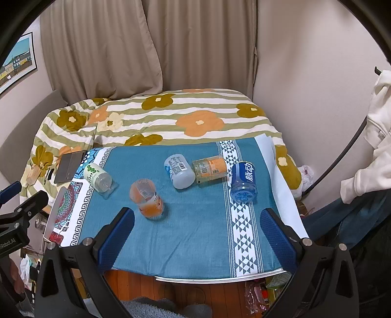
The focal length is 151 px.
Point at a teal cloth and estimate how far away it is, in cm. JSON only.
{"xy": [196, 232], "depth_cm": 31.2}
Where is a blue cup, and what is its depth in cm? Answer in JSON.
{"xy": [243, 181], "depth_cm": 32.5}
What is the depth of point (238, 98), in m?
1.144
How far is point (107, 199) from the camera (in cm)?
36.7
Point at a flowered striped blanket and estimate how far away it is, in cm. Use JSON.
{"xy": [171, 115], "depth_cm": 96.3}
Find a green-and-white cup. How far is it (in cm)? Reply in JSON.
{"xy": [98, 177], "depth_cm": 34.4}
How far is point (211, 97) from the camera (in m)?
1.108
